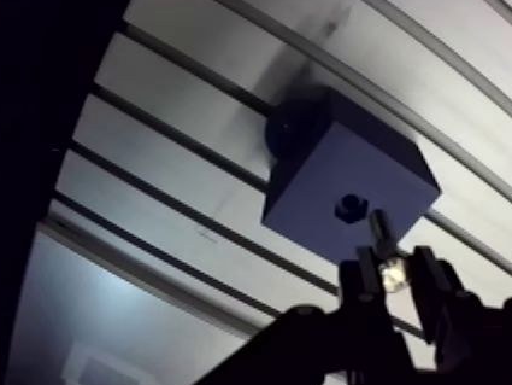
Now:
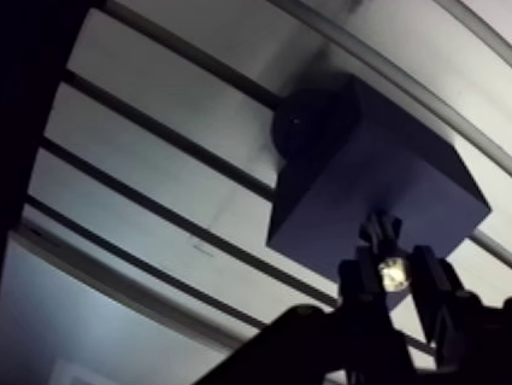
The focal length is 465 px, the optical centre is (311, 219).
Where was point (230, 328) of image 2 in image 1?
[232, 309]
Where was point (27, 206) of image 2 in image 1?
[53, 201]
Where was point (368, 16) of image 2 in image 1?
[342, 38]
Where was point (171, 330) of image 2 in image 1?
[179, 309]
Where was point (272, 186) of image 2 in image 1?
[266, 180]
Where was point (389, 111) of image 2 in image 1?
[360, 116]
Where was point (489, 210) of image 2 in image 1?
[440, 192]
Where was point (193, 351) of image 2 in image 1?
[200, 330]
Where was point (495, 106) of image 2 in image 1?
[452, 110]
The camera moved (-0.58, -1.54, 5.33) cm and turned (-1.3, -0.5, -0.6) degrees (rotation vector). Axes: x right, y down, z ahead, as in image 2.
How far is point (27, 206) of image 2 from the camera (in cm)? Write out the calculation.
Same point in image 1: (53, 201)
Lens distortion: too large to triangulate
Estimated depth ≈ 28.4 cm
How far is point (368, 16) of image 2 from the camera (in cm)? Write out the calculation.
Same point in image 1: (342, 38)
Lens distortion: too large to triangulate
Estimated depth ≈ 21.9 cm
